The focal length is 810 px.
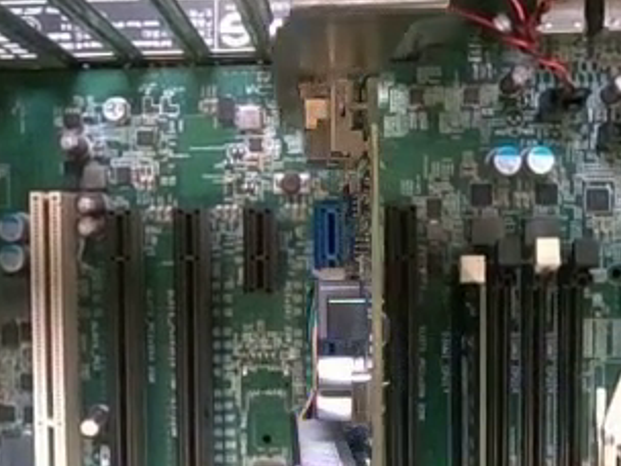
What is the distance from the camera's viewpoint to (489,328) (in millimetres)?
233

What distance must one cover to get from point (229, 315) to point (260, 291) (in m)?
0.013

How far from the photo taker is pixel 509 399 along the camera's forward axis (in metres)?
0.235

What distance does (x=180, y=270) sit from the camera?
23.4 centimetres

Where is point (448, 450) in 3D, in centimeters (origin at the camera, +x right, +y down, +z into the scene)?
(4.0, 6.4, 23.6)

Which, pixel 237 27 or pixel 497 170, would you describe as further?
pixel 497 170

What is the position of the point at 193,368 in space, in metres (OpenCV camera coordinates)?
(-0.035, 0.040, 0.236)

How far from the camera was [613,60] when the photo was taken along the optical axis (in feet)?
0.769

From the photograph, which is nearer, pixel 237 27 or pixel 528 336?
pixel 237 27

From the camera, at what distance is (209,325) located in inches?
9.28

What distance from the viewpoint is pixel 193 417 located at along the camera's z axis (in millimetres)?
236

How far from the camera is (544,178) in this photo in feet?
0.774

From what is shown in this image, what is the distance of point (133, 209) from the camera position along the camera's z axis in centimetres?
23.4

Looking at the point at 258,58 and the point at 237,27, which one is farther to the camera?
the point at 258,58

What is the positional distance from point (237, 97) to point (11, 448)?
0.124 metres

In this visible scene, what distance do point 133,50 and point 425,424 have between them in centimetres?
13.6

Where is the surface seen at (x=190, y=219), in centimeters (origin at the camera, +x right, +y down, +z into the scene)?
(-3.4, -0.4, 23.1)

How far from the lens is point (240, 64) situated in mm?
239

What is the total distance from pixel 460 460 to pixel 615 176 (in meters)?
0.093

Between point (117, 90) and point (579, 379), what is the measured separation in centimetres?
15.9

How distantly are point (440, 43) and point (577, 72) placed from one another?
0.131ft
